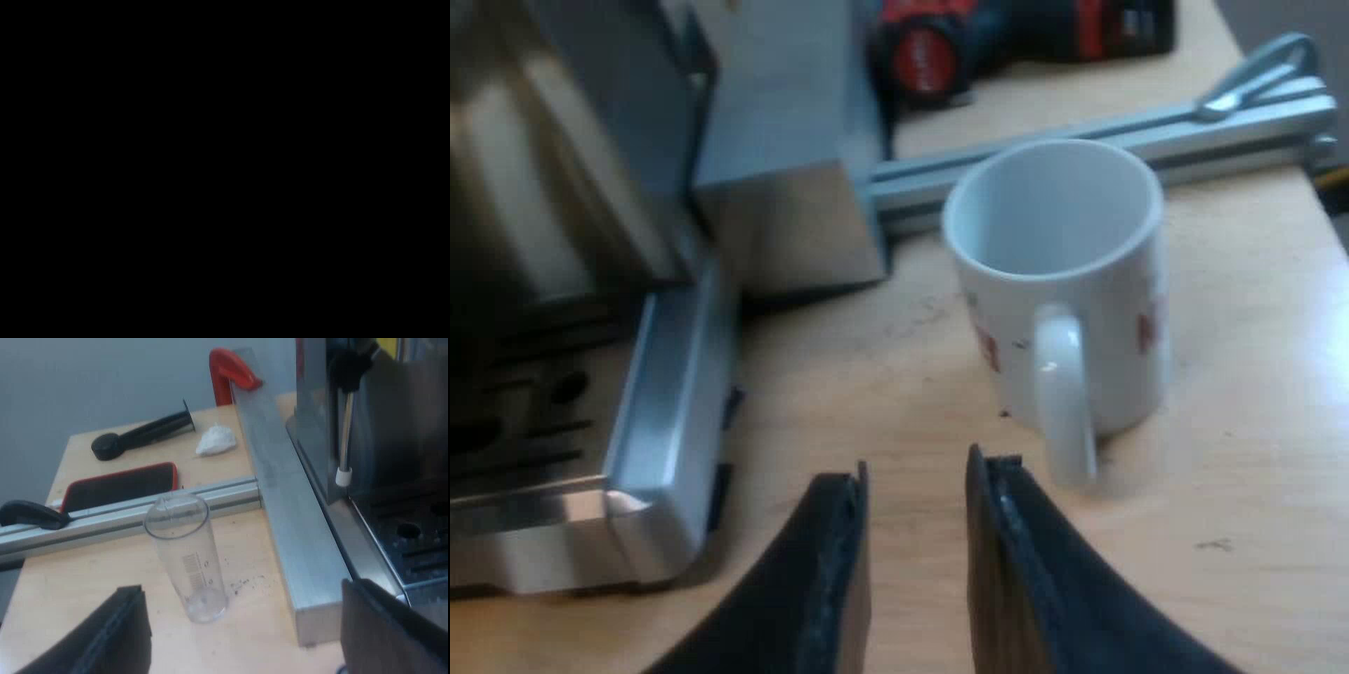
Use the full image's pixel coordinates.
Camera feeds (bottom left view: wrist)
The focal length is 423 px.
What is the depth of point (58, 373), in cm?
87.7
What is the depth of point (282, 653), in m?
0.357
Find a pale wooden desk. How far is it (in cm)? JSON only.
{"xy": [85, 582], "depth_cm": 45.7}
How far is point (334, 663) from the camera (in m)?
0.343
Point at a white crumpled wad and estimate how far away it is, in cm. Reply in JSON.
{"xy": [215, 441], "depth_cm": 59.3}
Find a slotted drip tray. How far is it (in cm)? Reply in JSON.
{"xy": [413, 541], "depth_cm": 34.6}
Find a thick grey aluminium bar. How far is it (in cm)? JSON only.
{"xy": [281, 499], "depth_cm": 42.4}
